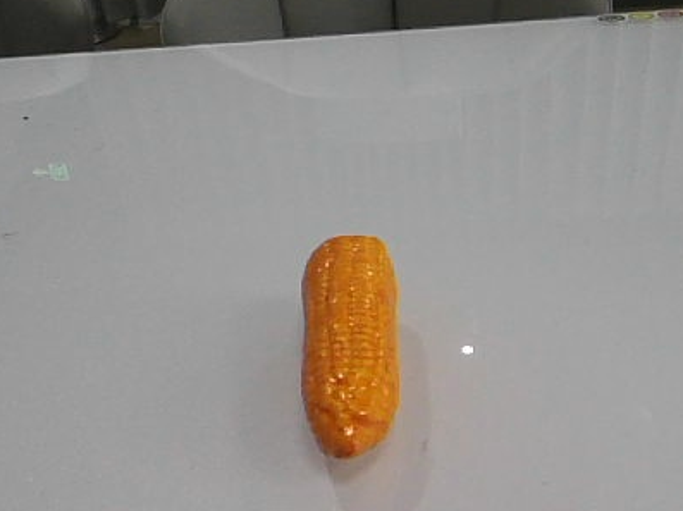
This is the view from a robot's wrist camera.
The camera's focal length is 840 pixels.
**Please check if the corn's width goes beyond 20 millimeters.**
Yes

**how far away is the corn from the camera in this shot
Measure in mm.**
368 millimeters

